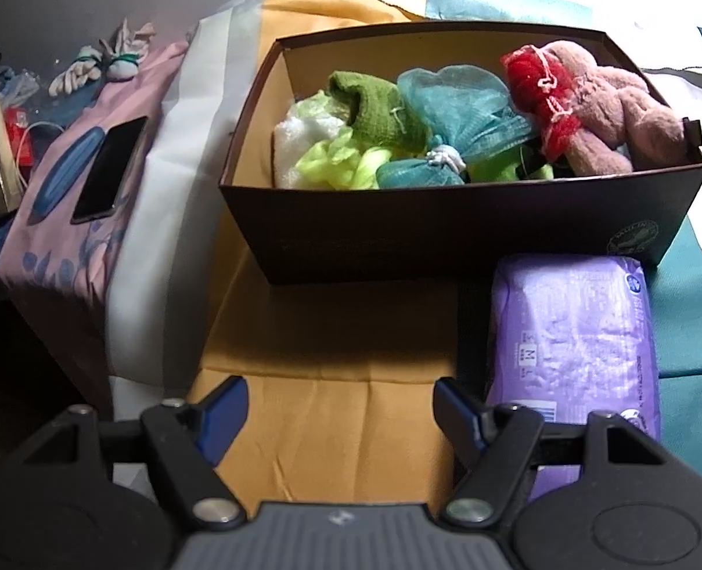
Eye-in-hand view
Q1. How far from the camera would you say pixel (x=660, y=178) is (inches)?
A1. Estimated at 8.0 in.

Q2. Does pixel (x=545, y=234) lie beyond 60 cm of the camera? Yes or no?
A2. no

